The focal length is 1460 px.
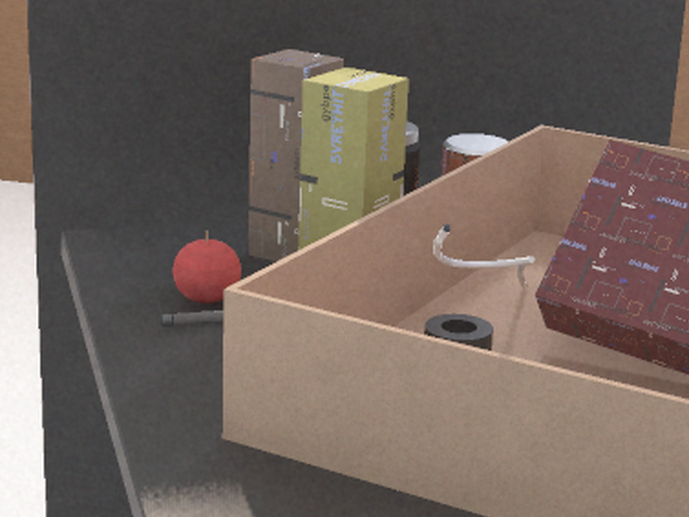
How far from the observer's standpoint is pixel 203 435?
1106mm

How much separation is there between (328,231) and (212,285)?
11.8 centimetres

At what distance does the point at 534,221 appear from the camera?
157.9 centimetres

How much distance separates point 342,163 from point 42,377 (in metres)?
0.677

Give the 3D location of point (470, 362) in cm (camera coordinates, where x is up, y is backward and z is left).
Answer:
(-7.0, -97.5, -8.5)

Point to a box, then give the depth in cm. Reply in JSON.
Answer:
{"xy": [349, 148], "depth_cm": 131.9}

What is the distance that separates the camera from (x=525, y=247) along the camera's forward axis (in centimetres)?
153.3

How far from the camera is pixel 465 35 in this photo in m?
1.836

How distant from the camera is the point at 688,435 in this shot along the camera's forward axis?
0.909 metres

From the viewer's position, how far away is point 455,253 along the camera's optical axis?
1.406 m

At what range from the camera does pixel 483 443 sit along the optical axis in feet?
3.240

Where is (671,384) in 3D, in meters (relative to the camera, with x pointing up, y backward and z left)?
(-0.106, -1.214, -0.276)

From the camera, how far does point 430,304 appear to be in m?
1.369
